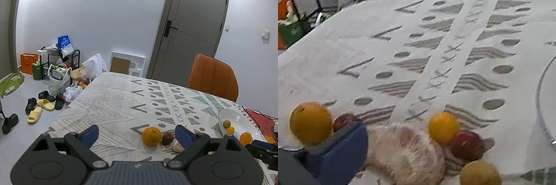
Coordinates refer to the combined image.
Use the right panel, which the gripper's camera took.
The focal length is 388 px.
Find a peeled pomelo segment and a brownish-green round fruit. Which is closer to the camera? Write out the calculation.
Peeled pomelo segment: at (410, 157), depth ≈ 26.2 cm
Brownish-green round fruit: at (480, 181), depth ≈ 22.6 cm
Comparison: 22.6 < 26.2
Closer: brownish-green round fruit
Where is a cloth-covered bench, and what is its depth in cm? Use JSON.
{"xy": [432, 24], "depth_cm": 49.1}
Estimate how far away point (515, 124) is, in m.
0.285
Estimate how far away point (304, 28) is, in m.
2.213
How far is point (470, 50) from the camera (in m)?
0.396
